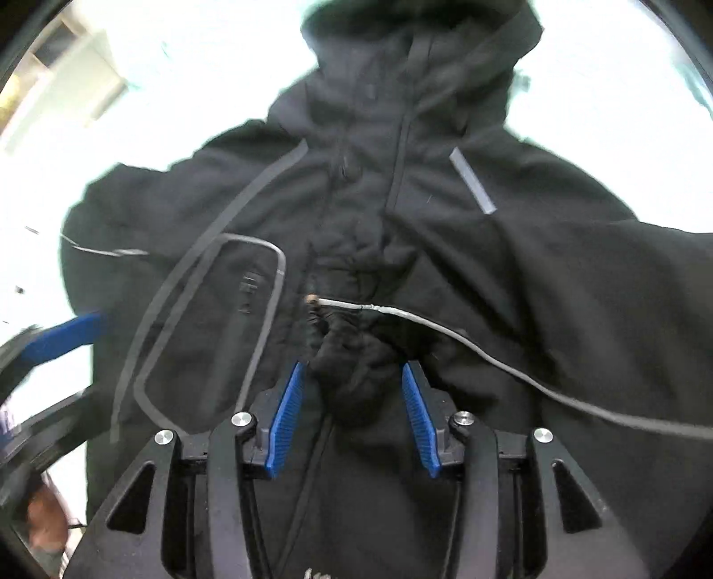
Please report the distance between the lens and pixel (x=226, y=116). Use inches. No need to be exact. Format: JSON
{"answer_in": 12}
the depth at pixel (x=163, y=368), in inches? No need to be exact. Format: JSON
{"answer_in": 8}
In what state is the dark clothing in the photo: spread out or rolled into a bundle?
The clothing is spread out, with some wrinkles in the fabric.
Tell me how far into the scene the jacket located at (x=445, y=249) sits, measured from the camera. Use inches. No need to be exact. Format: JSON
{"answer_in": 7}
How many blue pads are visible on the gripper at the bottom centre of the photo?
Two blue pads.
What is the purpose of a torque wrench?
A torque wrench is used to tighten a fastener to a specified torque.
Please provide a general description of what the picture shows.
The picture shows a hooded black jacket with grey strips lying on a pale surface, with dark gripper jaws bearing blue pads in the foreground.
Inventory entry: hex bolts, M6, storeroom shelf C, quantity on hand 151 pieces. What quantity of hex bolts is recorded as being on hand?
151 pieces.
